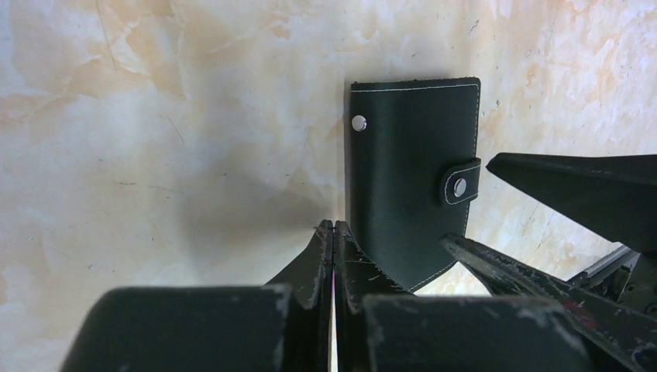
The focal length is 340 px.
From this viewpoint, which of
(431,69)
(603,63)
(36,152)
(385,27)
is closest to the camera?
(36,152)

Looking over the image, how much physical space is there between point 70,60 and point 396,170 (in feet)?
0.393

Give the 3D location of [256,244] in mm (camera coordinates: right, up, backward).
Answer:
(-32, -24, -138)

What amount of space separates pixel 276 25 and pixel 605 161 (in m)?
0.138

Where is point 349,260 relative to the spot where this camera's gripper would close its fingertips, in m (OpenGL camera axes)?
(0.005, -0.003, 0.049)

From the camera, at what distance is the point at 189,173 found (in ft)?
0.382

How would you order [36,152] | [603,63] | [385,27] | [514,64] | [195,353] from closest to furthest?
1. [195,353]
2. [36,152]
3. [385,27]
4. [514,64]
5. [603,63]

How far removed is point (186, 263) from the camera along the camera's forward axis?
0.123 m

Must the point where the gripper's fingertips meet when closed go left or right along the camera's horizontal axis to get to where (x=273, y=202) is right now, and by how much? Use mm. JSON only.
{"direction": "left", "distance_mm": 25}

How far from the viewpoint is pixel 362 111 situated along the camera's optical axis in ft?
0.453

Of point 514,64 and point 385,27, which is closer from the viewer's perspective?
point 385,27

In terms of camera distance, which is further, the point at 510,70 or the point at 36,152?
the point at 510,70

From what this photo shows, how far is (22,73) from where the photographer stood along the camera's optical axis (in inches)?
3.42

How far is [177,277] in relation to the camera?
123mm

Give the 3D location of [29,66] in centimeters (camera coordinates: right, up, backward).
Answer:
(-8.0, 3.2, -8.7)

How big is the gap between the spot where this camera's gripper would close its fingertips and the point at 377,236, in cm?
2.2

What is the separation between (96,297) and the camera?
4.30 inches

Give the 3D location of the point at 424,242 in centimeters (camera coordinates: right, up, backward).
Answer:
(4.7, -2.9, -17.3)

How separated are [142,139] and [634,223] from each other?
19.1cm

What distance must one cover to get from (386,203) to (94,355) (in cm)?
13.1

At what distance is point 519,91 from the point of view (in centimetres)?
22.0

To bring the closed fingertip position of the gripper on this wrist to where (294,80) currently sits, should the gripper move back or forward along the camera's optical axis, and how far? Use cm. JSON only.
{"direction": "back", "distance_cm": 2.0}

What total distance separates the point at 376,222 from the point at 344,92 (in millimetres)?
59

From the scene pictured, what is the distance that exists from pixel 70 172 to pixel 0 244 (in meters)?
0.026

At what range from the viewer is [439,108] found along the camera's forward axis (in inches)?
6.05

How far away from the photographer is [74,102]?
9.4cm

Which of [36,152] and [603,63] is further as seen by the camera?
[603,63]
